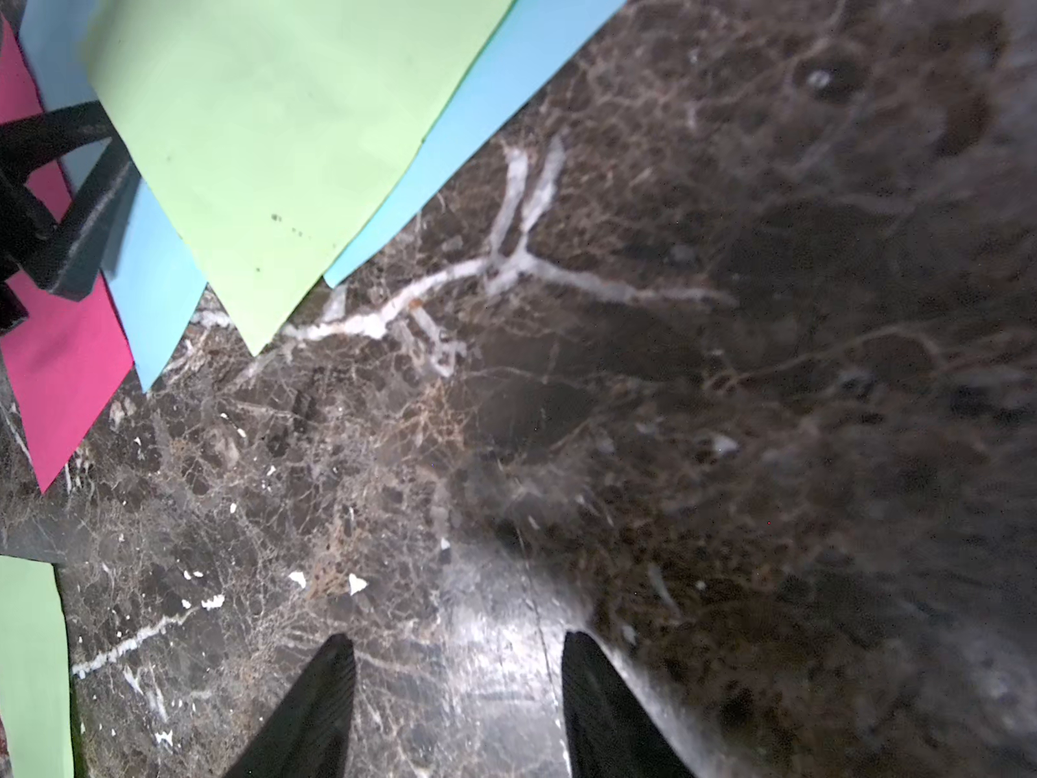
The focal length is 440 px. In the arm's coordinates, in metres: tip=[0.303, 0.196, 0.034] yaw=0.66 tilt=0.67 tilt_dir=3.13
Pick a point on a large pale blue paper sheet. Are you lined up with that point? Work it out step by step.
Large pale blue paper sheet: pixel (545, 30)
Going straight down, the gripper lands at: (504, 600)
Gap right in the image ≈ 0.010 m
Gap up in the image ≈ 0.127 m
Image right, in the arm's axes = (cos(yaw), sin(yaw)) = (cos(0.66), sin(0.66)) = (0.790, 0.613)
Image up, in the arm's axes = (-sin(yaw), cos(yaw)) = (-0.613, 0.790)
Move = gap right × image right + gap up × image up = 0.010 × (0.790, 0.613) + 0.127 × (-0.613, 0.790) = (-0.070, 0.106) m
New position = tip + move = (0.303, 0.196) + (-0.070, 0.106) = (0.233, 0.302) m
Distance to move = √((-0.070)² + 0.106²) = 0.127 m
Lined up (within 0.02 m)? 0.127 ≥ 0.02, so no
